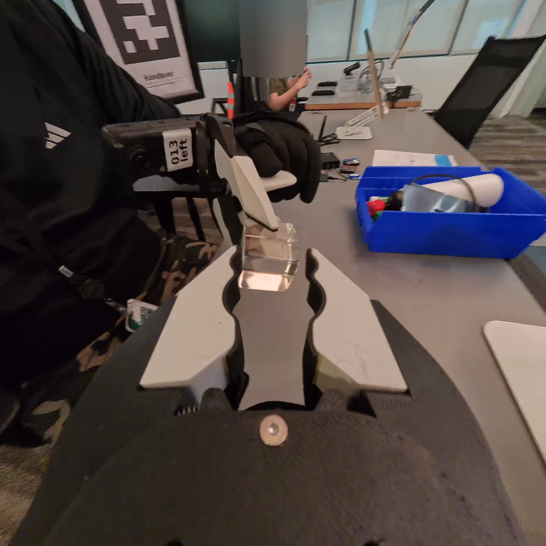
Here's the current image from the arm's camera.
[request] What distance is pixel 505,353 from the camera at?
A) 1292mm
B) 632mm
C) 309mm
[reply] C)
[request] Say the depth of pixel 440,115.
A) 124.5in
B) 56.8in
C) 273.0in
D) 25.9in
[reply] B)
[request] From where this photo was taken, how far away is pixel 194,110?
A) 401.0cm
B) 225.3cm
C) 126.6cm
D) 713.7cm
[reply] A)
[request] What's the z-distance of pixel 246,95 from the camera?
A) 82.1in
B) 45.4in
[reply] A)
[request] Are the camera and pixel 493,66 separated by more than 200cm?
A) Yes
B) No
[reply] B)
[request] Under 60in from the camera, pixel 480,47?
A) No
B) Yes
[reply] A)
